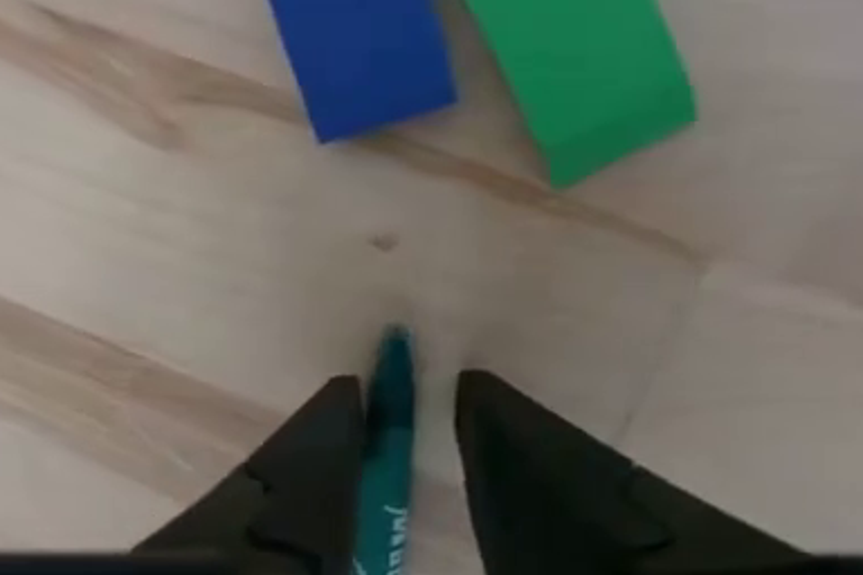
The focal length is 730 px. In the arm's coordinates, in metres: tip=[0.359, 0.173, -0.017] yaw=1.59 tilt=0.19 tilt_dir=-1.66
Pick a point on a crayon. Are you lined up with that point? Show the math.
Crayon: pixel (387, 477)
Where the gripper would land: (407, 400)
Offset right in the picture ≈ -0.001 m
Offset up in the picture ≈ -0.005 m
Picture right, in the arm's axes = (cos(yaw), sin(yaw)) = (cos(1.59), sin(1.59)) = (-0.019, 1.000)
Picture up, in the arm's axes = (-sin(yaw), cos(yaw)) = (-1.000, -0.019)
Move = offset right × picture right + offset up × picture up = -0.001 × (-0.019, 1.000) + (-0.005) × (-1.000, -0.019) = (0.005, -0.001) m
Goal = tip + move = (0.359, 0.173) + (0.005, -0.001) = (0.364, 0.172) m
Length of the move = √(0.005² + (-0.001)²) = 0.005 m
Lined up (within 0.02 m)? 0.005 < 0.02, so yes
